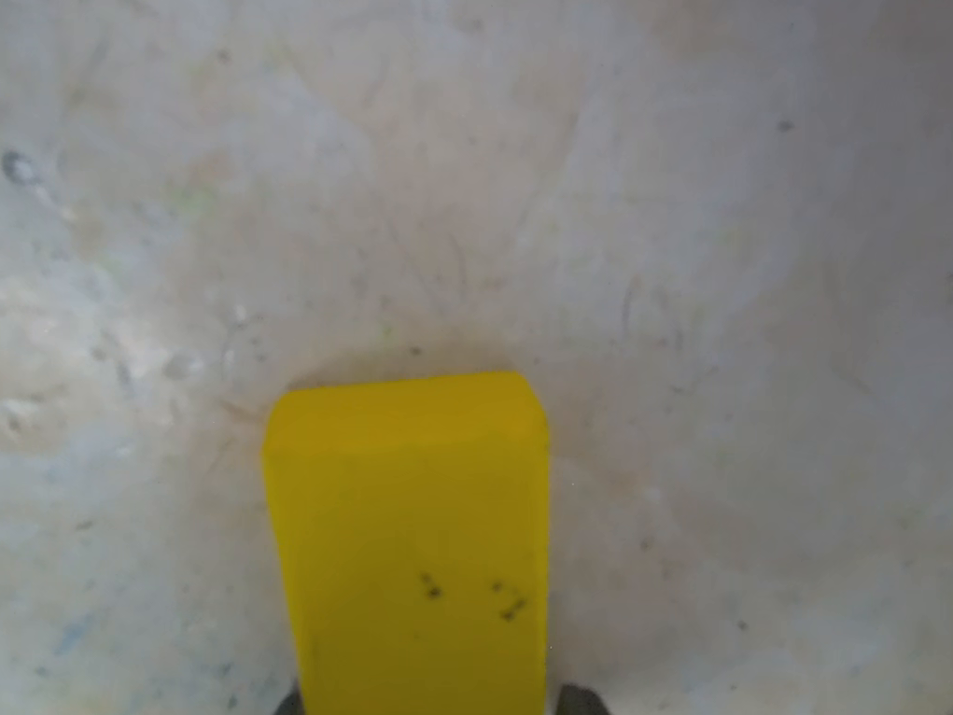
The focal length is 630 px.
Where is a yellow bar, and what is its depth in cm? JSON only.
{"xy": [399, 646], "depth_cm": 7.3}
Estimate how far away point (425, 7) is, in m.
0.06
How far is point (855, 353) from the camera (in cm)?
7.8
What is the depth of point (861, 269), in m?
0.07
